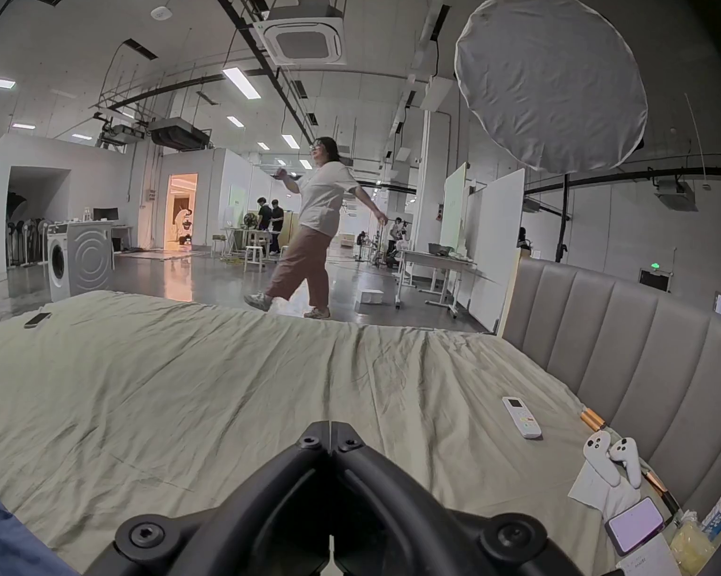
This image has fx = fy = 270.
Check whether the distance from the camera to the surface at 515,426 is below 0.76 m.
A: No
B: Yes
B
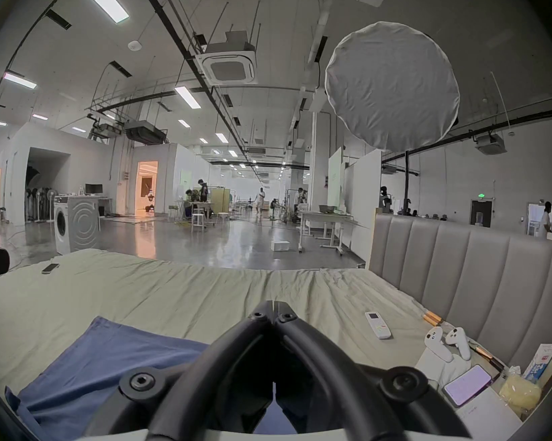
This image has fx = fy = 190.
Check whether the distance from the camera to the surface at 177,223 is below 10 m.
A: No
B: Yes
B
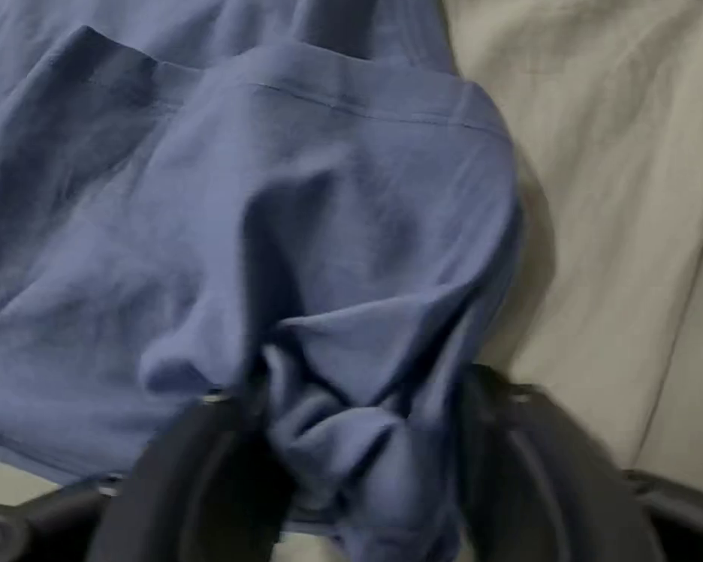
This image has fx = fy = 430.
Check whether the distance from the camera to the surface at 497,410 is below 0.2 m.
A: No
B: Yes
B
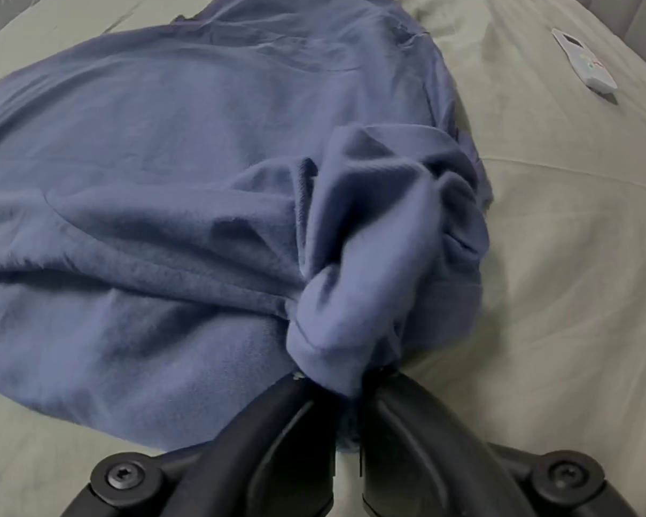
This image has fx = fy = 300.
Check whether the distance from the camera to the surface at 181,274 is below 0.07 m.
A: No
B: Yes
A
